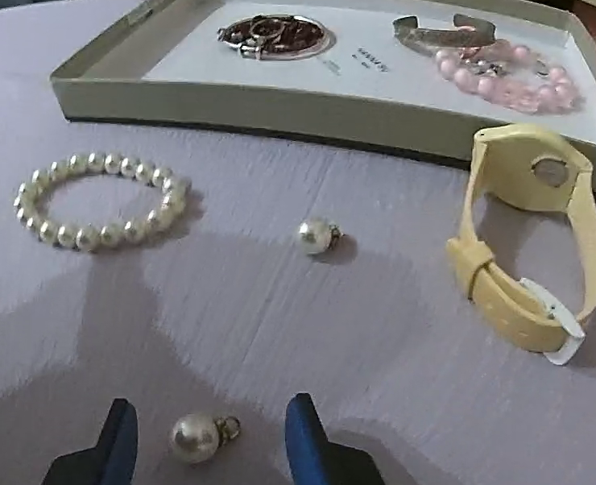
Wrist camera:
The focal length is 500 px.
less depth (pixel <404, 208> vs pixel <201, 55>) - Pixel <404, 208>
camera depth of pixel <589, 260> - 15.1 centimeters
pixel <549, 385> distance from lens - 13.8 centimeters
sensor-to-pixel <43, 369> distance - 14.3 centimeters
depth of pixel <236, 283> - 16.7 centimeters
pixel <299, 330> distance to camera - 15.3 centimeters
